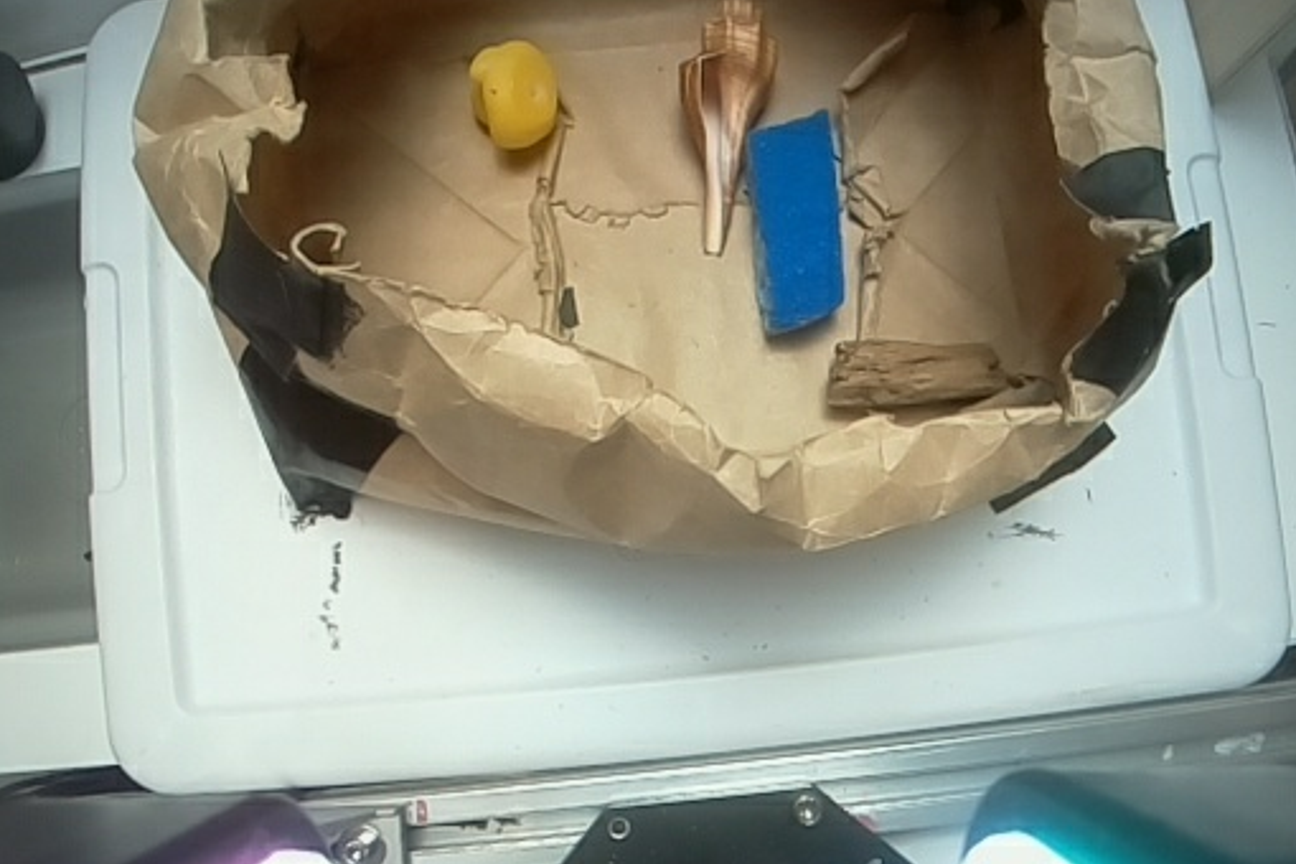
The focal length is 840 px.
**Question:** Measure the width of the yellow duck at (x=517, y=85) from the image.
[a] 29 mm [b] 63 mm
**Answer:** a

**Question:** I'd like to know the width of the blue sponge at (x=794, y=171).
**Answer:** 28 mm

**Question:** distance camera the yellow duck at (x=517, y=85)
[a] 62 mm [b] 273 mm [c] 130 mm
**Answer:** b

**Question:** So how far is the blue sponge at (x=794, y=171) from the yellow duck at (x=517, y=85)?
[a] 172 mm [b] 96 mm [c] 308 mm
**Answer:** b

